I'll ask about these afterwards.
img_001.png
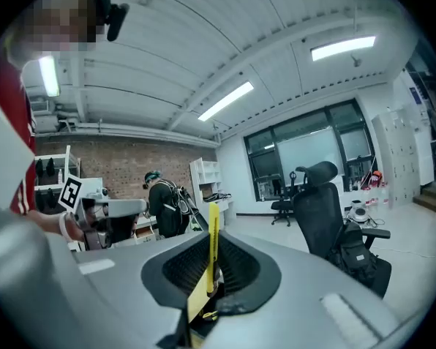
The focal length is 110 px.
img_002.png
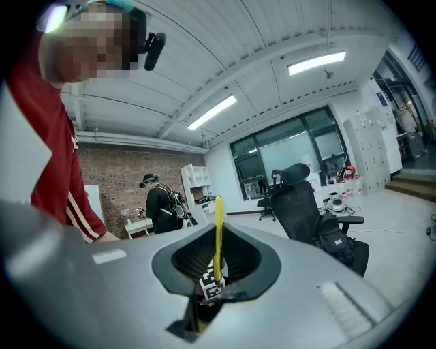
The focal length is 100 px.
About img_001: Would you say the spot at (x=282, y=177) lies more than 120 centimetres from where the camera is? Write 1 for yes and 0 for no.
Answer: 1
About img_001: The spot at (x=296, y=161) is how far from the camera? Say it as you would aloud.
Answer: two hundred fifty-nine centimetres
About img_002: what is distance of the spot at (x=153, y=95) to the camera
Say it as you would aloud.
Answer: one hundred thirty-four centimetres
